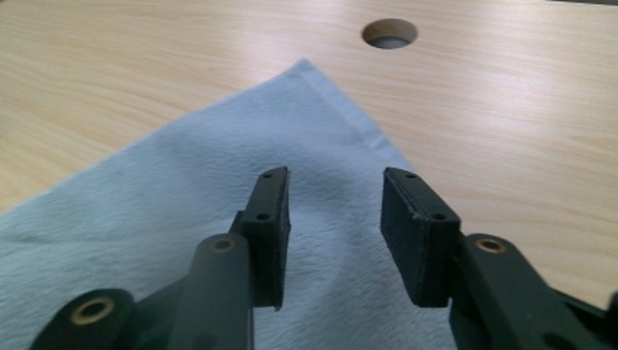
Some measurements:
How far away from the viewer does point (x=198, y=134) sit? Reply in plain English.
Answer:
22.9 cm.
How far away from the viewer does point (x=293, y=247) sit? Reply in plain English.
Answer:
17.4 cm.
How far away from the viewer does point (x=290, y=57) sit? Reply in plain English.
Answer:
28.3 cm.
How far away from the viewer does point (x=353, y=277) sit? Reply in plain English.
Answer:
15.4 cm.
